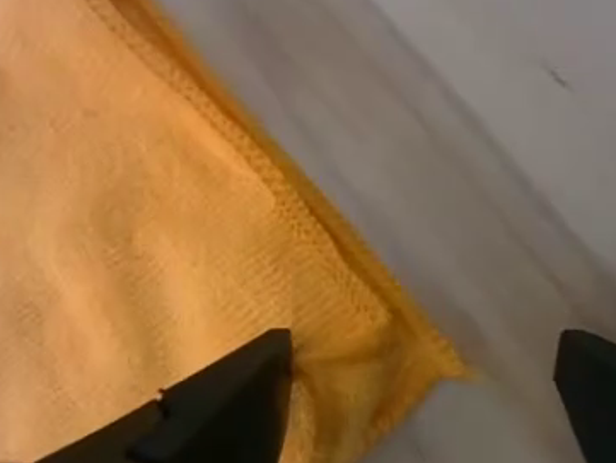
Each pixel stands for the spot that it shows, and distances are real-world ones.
how far away is the spot at pixel (311, 127) from the spot at pixel (81, 105)
No need to be exact. Don't use digits.
Answer: Five centimetres.
Depth of the spot at pixel (516, 231) from the viewer? No need to be exact. Don't use digits.
Answer: Ten centimetres.
whats closer to the camera the spot at pixel (81, 105) or the spot at pixel (584, 267)
Answer: The spot at pixel (584, 267).
